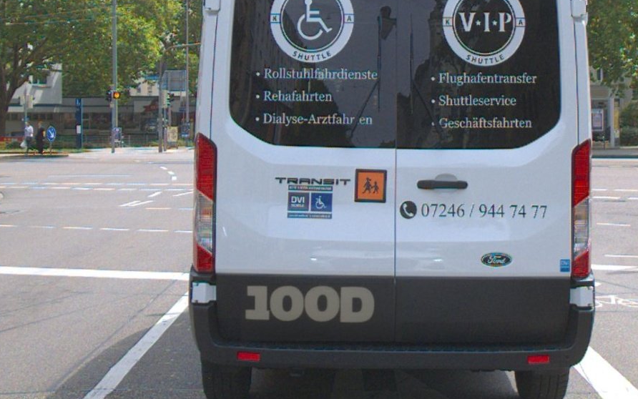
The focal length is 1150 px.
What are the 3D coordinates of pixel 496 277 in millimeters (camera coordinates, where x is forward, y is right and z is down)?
(5246, 806, 339)

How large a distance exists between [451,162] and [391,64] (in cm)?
52

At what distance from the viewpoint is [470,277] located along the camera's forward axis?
5.24 meters

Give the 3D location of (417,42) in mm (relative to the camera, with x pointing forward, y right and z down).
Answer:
(5262, 453, -687)

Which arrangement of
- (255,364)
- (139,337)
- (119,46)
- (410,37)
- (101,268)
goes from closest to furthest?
(255,364), (410,37), (139,337), (101,268), (119,46)

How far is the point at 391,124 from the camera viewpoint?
5.27m

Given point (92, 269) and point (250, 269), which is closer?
point (250, 269)

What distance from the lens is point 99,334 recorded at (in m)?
8.71

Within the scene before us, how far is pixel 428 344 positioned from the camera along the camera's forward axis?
5262mm

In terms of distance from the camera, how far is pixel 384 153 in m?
5.27

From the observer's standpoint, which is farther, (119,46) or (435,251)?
(119,46)

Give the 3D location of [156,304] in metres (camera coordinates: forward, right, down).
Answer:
(10.07, -1.39, 0.85)

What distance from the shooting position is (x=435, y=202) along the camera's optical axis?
5275 millimetres

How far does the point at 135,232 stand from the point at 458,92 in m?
12.5

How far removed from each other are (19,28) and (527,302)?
74693 millimetres

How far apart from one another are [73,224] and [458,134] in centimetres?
1414

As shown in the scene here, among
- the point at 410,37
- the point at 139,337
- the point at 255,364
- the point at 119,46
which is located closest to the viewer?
the point at 255,364

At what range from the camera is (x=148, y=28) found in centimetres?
7642

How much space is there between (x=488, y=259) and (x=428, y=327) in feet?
1.31

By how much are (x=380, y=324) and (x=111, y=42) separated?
72.1 m

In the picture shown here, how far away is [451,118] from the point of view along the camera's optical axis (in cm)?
529

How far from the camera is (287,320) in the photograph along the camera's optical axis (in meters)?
5.31

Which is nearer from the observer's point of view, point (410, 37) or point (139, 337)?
point (410, 37)
